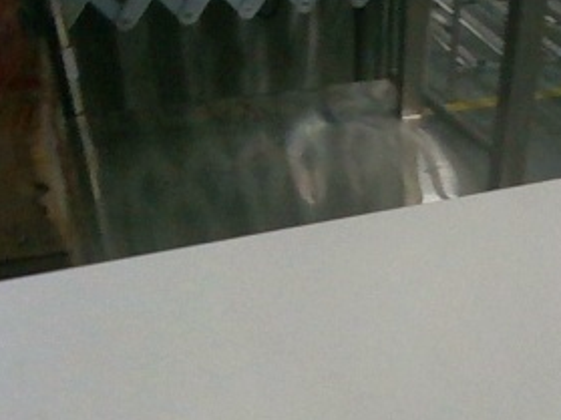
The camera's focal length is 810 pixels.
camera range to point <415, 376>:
20 inches
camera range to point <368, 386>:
20 inches
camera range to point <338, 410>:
19 inches
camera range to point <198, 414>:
20 inches
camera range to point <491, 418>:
19 inches
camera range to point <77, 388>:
21 inches
